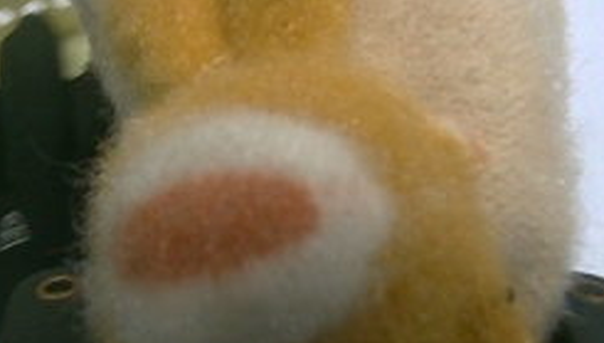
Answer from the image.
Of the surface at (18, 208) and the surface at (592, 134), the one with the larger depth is the surface at (592, 134).
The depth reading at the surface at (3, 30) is 22.7 centimeters.
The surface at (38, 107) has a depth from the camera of 21.0 centimeters.
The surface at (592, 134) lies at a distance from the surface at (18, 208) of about 24.6 centimeters.
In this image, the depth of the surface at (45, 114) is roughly 20.9 centimeters.
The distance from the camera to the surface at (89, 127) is 21.3 centimeters.
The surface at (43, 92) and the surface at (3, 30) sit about 4.2 centimeters from each other.
